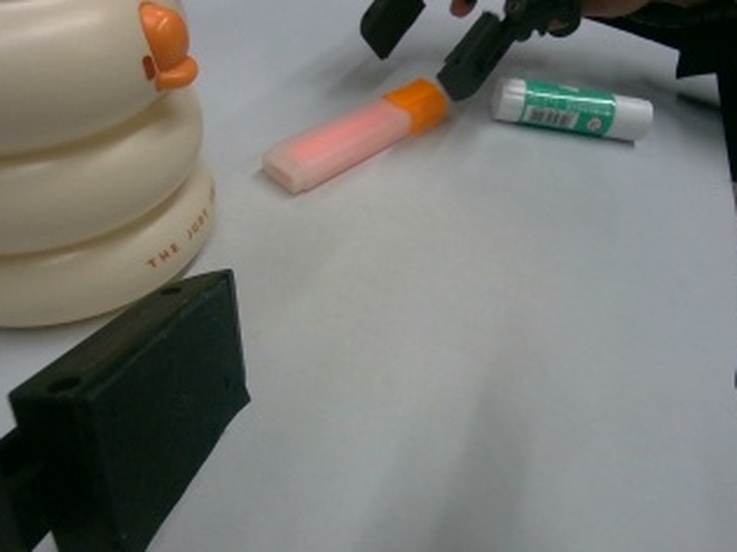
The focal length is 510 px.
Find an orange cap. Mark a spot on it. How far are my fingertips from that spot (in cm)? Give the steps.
Where the fingertips would meet: pixel (485, 305), depth ~ 11.4 cm
Orange cap: pixel (419, 99), depth ~ 28.4 cm
Ahead = object depth - fingertip depth = 28.4 - 11.4 = 17.0 cm
Right of the fingertips ~ -2.2 cm
Down from the fingertips ~ -10.4 cm
Distance = sqrt(ahead**2 + right**2 + down**2) = sqrt(17.0**2 + (-2.2)**2 + (-10.4)**2) = 20.0 cm
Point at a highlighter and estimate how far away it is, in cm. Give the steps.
Position in the image: (326, 148)
Edge pixels: (345, 114), (367, 158)
Span in pixels = sqrt((367 - 345)**2 + (158 - 114)**2) = 49 px
Physical span ~ 2.5 cm
Distance from the camera = focal length * physical span / span in pixels = 510 * 2.5 / 49 = 26.0 cm
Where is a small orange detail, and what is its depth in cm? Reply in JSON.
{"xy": [164, 29], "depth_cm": 13.4}
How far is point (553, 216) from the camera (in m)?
0.26
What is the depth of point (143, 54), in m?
0.13
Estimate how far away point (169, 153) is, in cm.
15.5
